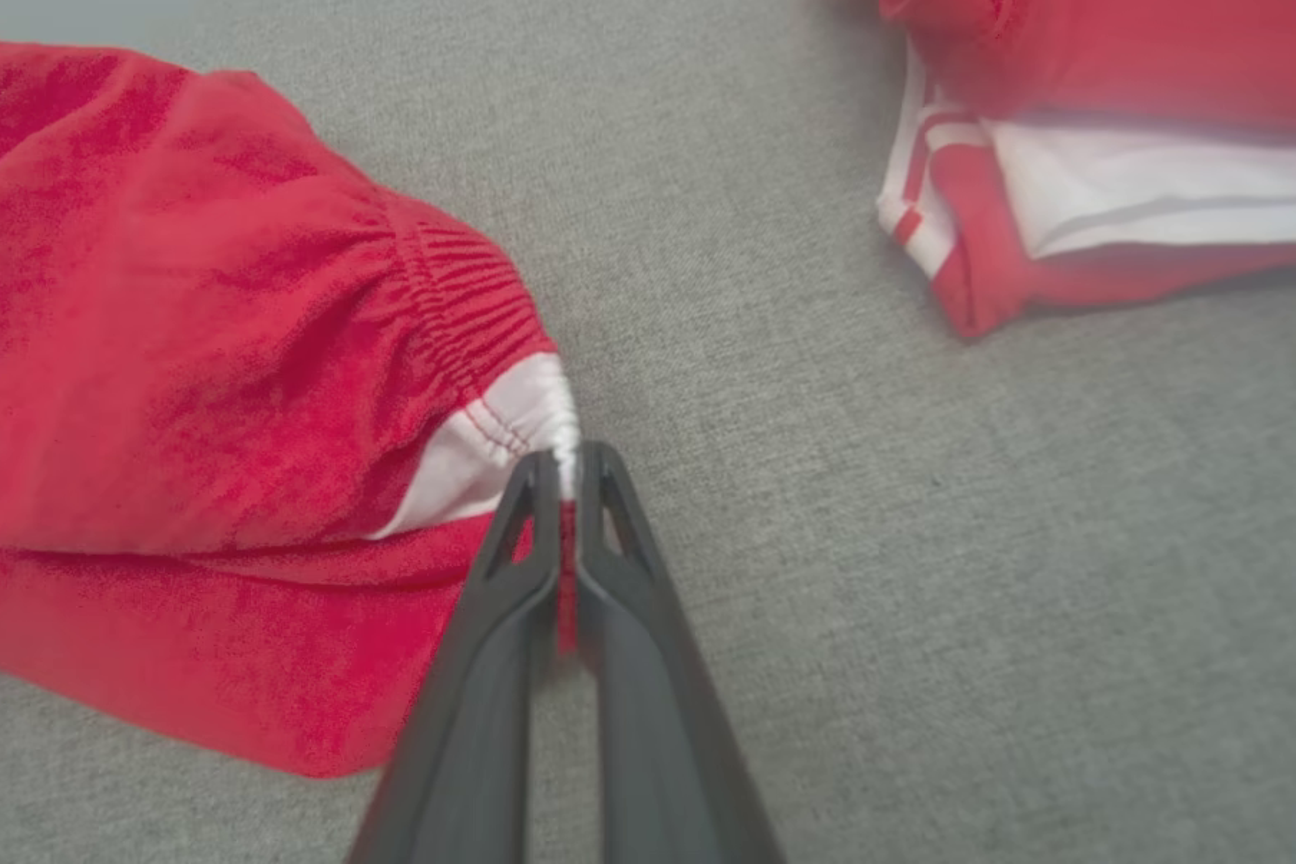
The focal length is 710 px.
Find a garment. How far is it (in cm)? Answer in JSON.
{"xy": [102, 386], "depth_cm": 10.8}
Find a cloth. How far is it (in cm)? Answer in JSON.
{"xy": [1070, 214], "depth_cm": 11.6}
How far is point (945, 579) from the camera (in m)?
0.116
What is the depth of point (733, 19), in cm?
19.1
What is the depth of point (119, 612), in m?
0.127
